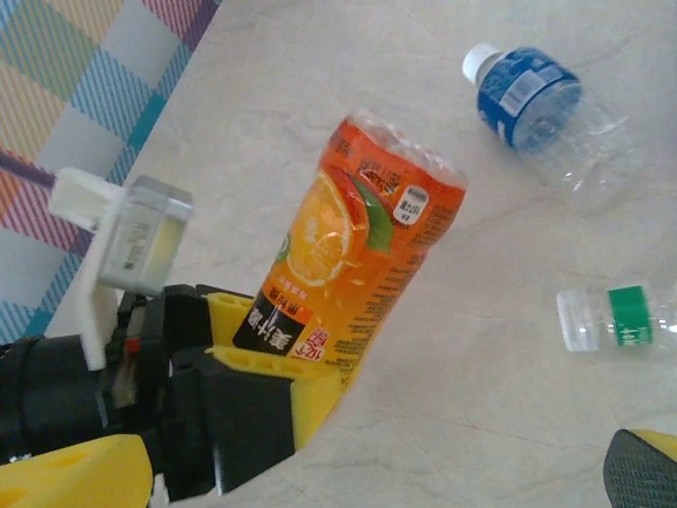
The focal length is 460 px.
What's the biggest dimension of the orange bottle at pixel (365, 262)? No need to be exact. Reply in plain English.
Answer: In real life, the orange bottle at pixel (365, 262) is about 10 cm long.
Let's figure out how wide the orange bottle at pixel (365, 262) is. No need to be exact. Reply in plain English.
Answer: To fit around the orange bottle at pixel (365, 262), the fingers should spread 6 cm.
closest to cam between the orange bottle at pixel (365, 262) and the blue-labelled bottle at pixel (542, 105)? Reply in plain English.
Answer: Measured from the camera, the closer of the orange bottle at pixel (365, 262) and the blue-labelled bottle at pixel (542, 105) is the orange bottle.
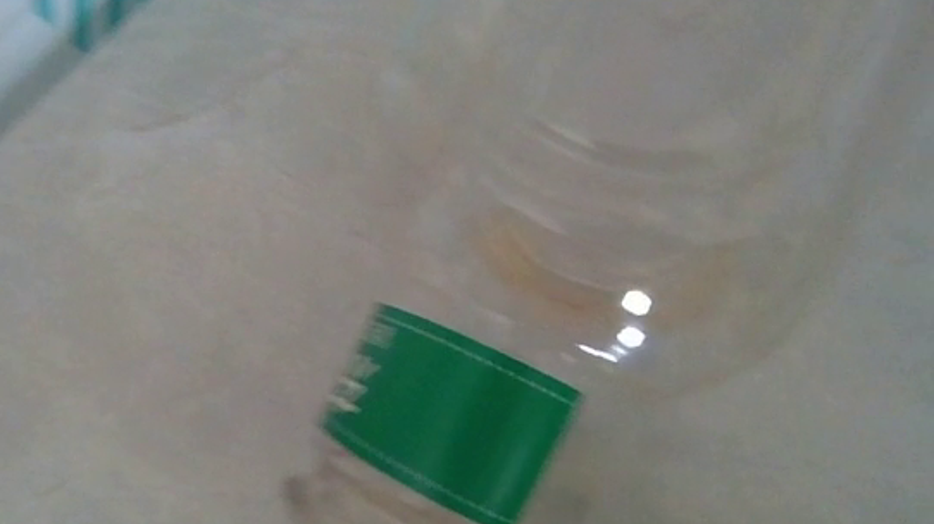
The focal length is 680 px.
What's the biggest dimension of the green label? No need to be exact. Reply in plain English.
Answer: In real life, the green label is about 3 cm long.
Let's figure out how wide the green label is. No need to be exact. Reply in plain English.
Answer: To fit around the green label, the fingers should spread 2 cm.
closest to cam between the green label and the pale table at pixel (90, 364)? Reply in plain English.
Answer: Measured from the camera, the closer of the green label and the pale table is the green label.
